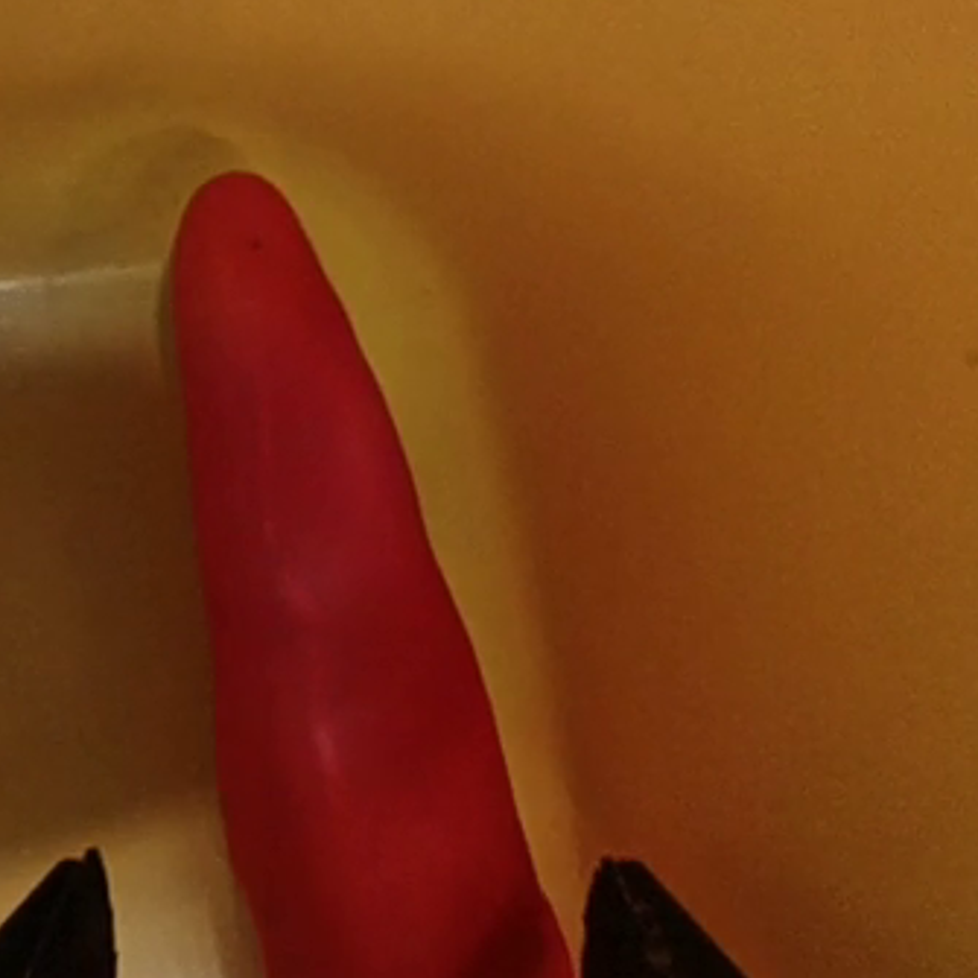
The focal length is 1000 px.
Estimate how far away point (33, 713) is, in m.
0.112
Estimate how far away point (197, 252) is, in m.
0.102
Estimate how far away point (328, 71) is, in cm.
9.9
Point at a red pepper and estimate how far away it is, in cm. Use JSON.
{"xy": [331, 652], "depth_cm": 9.1}
